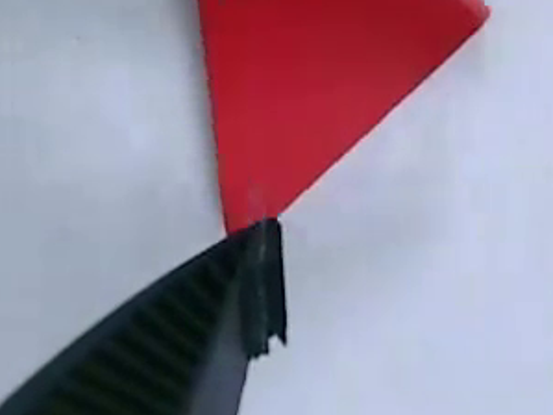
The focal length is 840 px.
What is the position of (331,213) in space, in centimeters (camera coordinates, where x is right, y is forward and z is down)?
(1.1, 17.3, 0.1)

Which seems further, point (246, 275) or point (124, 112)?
point (124, 112)

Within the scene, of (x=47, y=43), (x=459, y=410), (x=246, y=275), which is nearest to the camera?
(x=246, y=275)

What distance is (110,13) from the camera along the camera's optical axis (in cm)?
15.0

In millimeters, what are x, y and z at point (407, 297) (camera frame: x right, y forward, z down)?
(28, 184, 19)

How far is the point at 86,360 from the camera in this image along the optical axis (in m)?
0.10

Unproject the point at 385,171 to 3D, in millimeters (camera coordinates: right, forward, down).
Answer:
(22, 167, -7)

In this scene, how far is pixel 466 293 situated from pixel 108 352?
10.1 centimetres

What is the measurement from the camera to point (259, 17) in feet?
0.48

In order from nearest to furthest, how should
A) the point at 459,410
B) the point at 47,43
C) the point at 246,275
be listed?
1. the point at 246,275
2. the point at 47,43
3. the point at 459,410

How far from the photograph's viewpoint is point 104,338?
0.10m

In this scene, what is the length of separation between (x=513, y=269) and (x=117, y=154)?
0.09m

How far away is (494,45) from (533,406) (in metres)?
0.09

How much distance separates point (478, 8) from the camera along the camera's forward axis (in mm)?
144

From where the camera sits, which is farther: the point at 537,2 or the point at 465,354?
the point at 465,354

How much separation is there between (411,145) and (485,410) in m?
0.07

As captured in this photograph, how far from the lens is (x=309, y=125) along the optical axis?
159mm

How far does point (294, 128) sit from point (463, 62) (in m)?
0.03

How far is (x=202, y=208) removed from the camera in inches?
6.89

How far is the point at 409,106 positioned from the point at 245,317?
0.06 m

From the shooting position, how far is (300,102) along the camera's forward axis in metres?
0.16

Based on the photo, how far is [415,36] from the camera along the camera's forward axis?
0.15 metres

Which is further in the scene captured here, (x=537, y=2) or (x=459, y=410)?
(x=459, y=410)
